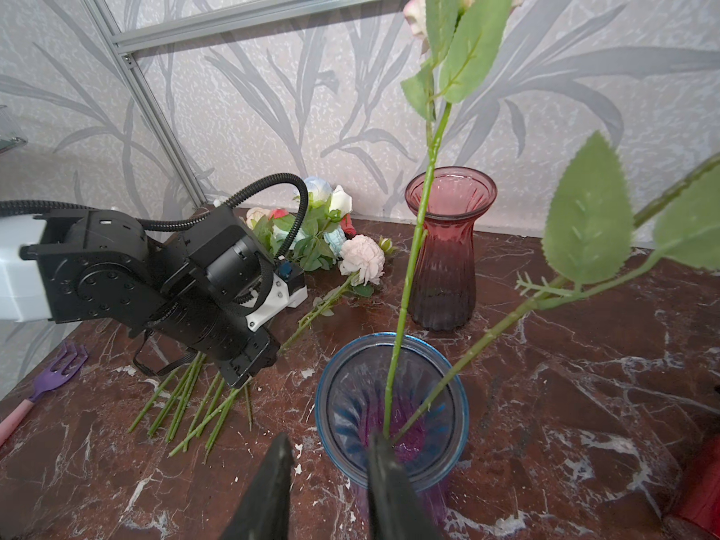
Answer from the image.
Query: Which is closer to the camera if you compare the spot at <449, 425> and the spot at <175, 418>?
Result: The spot at <449, 425>
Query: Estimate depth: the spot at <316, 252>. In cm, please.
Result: 57.7 centimetres
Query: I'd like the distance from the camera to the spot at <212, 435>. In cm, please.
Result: 41.3 centimetres
